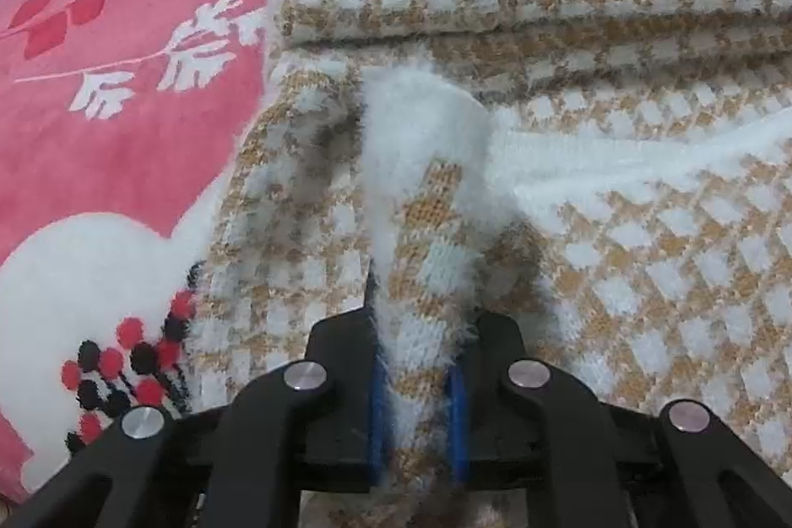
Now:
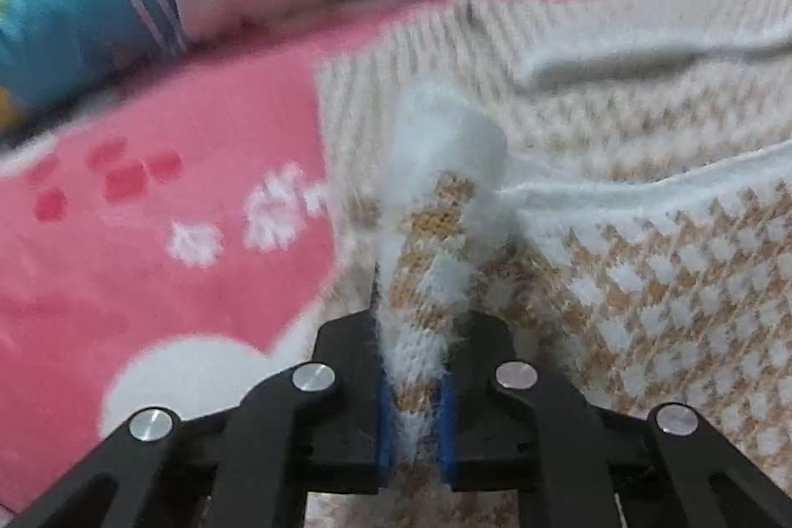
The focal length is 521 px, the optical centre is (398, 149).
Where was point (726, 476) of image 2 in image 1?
on the gripper
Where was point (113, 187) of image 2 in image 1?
[33, 43]
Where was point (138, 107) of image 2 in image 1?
out of view
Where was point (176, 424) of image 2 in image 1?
on the gripper
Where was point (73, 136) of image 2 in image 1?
out of view
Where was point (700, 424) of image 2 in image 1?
on the gripper
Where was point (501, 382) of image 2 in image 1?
on the gripper
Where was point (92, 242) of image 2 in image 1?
[0, 106]
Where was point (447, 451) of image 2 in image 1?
on the gripper
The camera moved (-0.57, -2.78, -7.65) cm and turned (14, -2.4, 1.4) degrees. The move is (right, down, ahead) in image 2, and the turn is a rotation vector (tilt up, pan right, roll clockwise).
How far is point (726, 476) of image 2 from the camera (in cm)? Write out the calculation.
In image 1: it moves with the camera, so can't triangulate
Depth by eye ≈ 5.2 cm
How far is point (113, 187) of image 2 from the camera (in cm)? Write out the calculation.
In image 1: (33, 43)
Lens distortion: too large to triangulate
Depth by eye ≈ 38.8 cm
